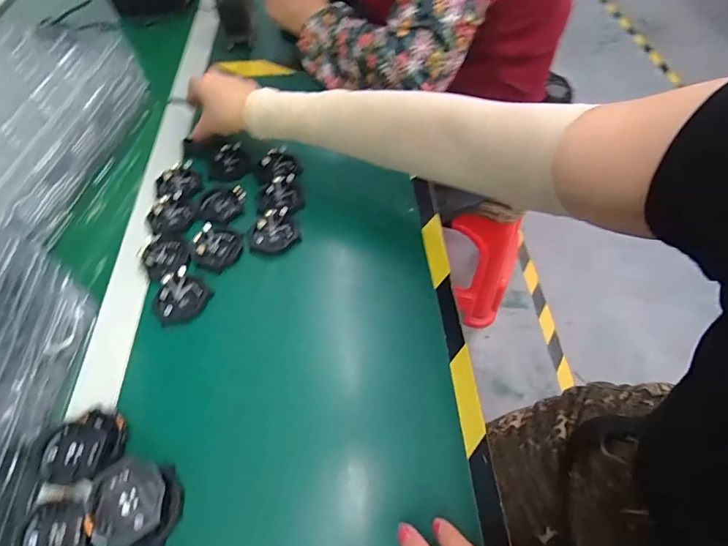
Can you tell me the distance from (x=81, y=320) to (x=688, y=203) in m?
0.485

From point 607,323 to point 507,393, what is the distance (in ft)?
1.217

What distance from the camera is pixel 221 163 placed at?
501mm

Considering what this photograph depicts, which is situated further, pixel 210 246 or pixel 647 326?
pixel 647 326

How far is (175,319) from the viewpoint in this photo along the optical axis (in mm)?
384

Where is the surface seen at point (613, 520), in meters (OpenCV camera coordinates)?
(0.221, 0.221, 0.388)

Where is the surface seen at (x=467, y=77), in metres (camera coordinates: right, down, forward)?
(0.155, -0.298, 0.643)

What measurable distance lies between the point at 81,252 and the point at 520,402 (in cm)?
103.9

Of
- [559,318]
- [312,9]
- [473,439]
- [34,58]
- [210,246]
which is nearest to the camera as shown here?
[473,439]

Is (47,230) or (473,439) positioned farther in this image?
(47,230)

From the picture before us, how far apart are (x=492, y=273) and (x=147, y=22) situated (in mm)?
966

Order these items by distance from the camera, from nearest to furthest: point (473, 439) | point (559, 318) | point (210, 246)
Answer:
1. point (473, 439)
2. point (210, 246)
3. point (559, 318)

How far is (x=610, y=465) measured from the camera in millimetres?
409

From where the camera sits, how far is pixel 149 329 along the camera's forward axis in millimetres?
370

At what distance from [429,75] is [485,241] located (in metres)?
0.560

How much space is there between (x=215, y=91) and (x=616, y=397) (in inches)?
22.29

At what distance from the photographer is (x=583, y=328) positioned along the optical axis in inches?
49.21

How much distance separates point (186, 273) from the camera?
40.5cm

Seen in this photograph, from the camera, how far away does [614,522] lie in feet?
1.269

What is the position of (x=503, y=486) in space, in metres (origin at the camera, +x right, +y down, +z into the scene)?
(0.155, 0.239, 0.479)

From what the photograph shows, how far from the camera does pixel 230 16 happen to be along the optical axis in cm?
64.3

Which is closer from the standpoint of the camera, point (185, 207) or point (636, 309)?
point (185, 207)

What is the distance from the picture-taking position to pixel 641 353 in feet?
3.873
